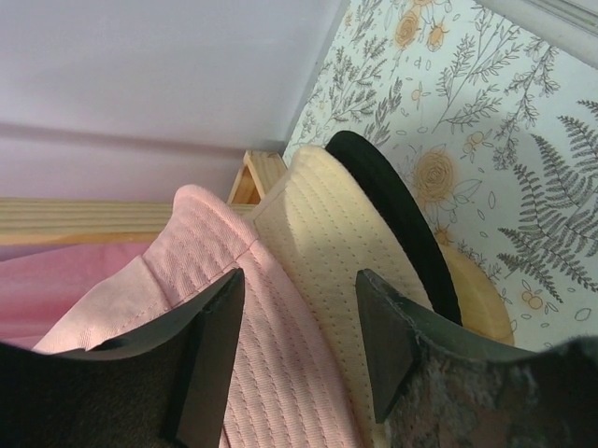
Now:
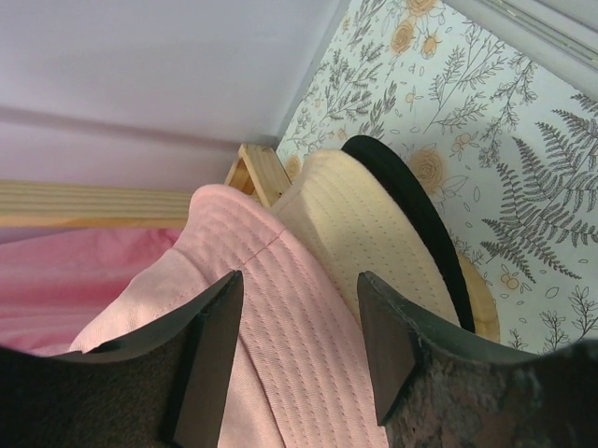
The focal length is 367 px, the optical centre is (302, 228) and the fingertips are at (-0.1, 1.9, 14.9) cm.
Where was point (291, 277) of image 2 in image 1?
[261, 297]
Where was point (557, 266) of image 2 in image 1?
[588, 284]
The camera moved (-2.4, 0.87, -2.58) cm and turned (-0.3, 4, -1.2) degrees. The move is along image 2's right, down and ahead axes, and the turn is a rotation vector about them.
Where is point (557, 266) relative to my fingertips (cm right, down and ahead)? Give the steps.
Match in image 1: (588, 284)
Lens distortion: small
Without the rotation = (588, 284) rotated by (0.3, -4, 1.2) degrees = (548, 285)
Shift in y = 285 - 266 = 19 px
Pixels from centre = 285 - 228 = 57 px
Depth = (focal length * move down - pixels from centre * move ahead) / shift = (367 * 0.87 - 57 * (-2.58)) / 19 = (319.29 - (-147.06)) / 19 = 466.35 / 19 = 24.5 cm
Right of the camera: about 17.3 cm
Down from the camera: about 2.6 cm
From the fingertips = (right, down, depth) - fingertips = (17.3, 2.6, 24.5) - (-0.1, 1.9, 14.9) = (17.4, 0.7, 9.6) cm
Would the fingertips close on that exact spot? no
